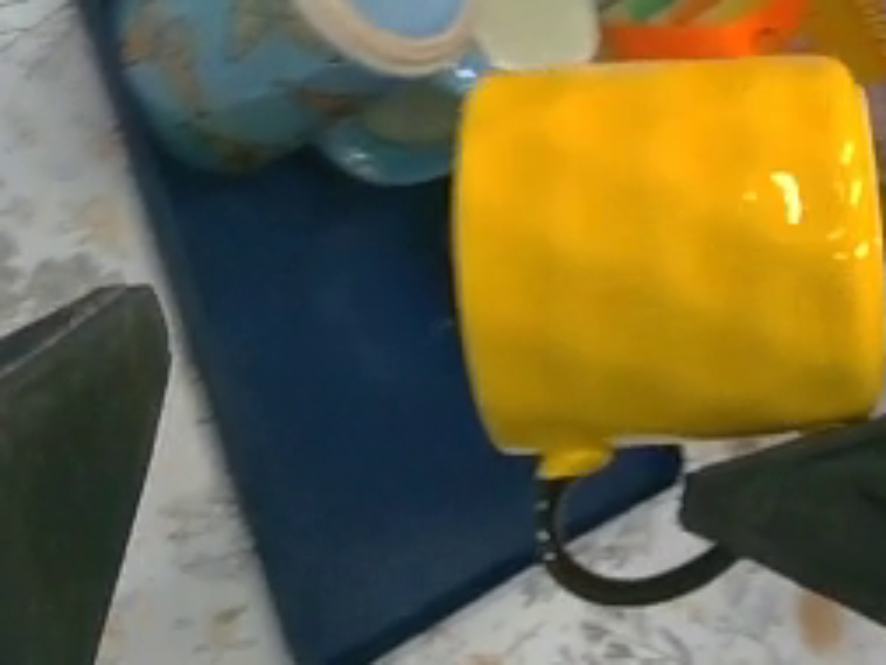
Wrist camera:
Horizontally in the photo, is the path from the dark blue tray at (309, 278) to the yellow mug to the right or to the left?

right

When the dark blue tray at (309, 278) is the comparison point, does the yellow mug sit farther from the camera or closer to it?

closer

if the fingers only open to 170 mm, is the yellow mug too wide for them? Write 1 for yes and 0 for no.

0

